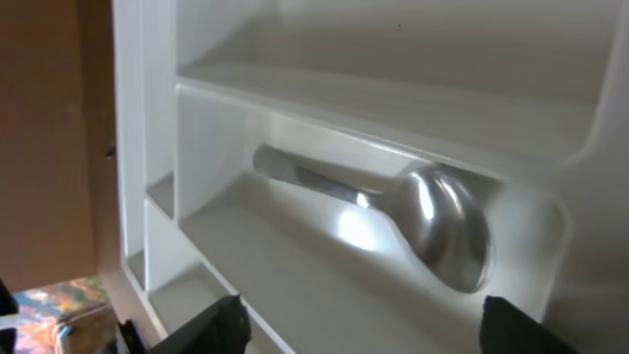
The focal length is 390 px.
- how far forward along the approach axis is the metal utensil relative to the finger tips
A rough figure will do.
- 6 centimetres.
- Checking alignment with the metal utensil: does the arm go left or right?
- Right.
